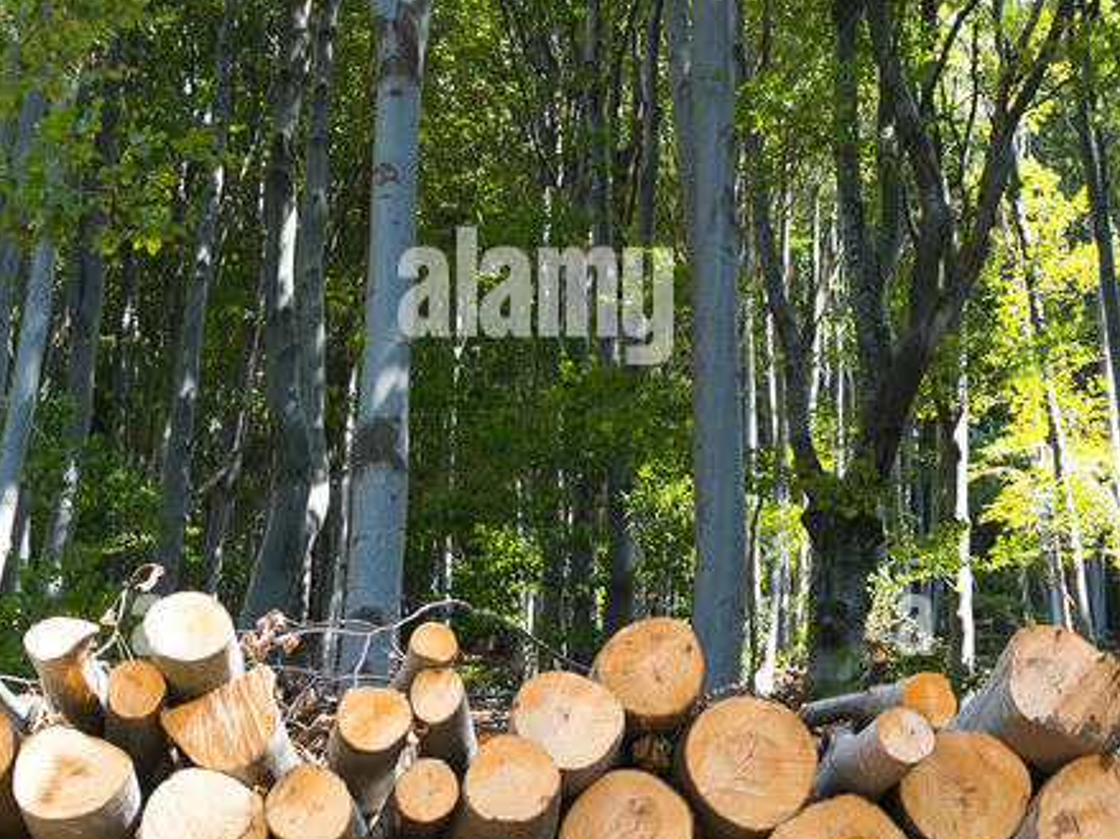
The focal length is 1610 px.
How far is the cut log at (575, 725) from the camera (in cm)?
321.5
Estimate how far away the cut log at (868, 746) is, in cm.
319.3
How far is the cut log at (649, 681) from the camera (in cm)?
330.7
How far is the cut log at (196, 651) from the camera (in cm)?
316.8
